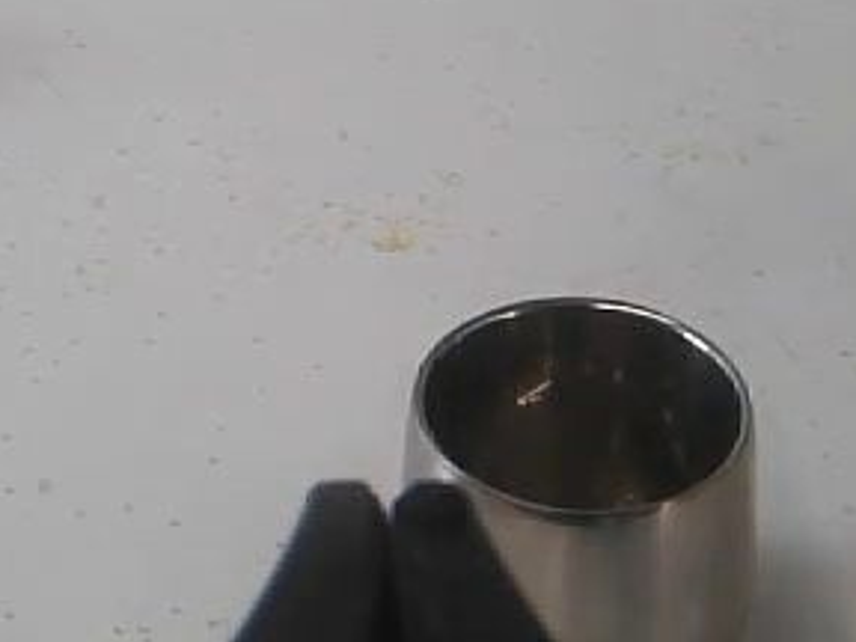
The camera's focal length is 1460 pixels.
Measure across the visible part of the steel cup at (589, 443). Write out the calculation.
Actual size: about 8.3 cm
Opposite edges: (480, 317), (743, 620)
Size in pixels = sqrt((743 - 480)^2 + (620 - 317)^2) = 401 px
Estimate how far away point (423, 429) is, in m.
0.288
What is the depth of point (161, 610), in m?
0.342
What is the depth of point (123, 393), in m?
0.410
